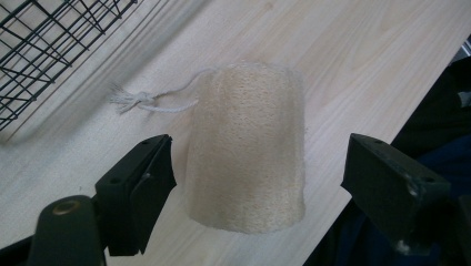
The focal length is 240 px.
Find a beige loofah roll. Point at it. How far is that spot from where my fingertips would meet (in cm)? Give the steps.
Where the fingertips would meet: pixel (256, 149), depth ~ 11.4 cm
Beige loofah roll: pixel (244, 185), depth ~ 10.7 cm
Forward = object depth - fingertip depth = 10.7 - 11.4 = -0.7 cm
Right of the fingertips ~ -0.5 cm
Down from the fingertips ~ 1.6 cm
Distance = sqrt(forward**2 + right**2 + down**2) = sqrt((-0.7)**2 + (-0.5)**2 + 1.6**2) = 1.8 cm
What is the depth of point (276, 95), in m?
0.11
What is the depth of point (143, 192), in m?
0.07
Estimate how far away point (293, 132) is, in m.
0.12
